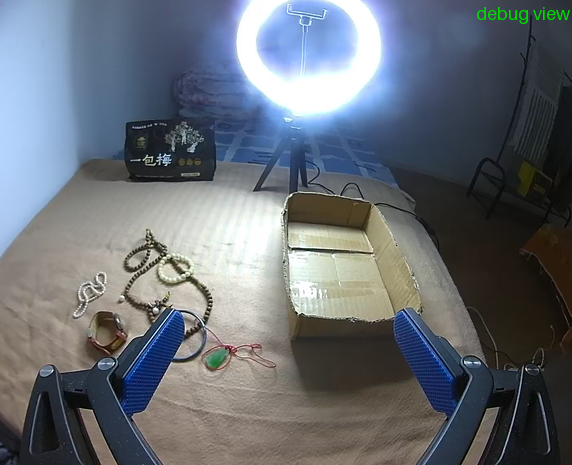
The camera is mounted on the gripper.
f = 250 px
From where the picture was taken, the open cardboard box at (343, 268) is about 401mm away.
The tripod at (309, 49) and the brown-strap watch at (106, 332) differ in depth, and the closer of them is the brown-strap watch.
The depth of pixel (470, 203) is 1600mm.
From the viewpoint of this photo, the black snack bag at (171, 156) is 544mm away.
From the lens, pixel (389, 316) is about 323mm away.
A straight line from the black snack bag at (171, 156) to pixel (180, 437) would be 566mm long.
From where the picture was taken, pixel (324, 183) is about 653mm away.
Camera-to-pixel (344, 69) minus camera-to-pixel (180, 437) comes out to 199mm.
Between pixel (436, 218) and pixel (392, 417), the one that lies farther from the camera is pixel (436, 218).
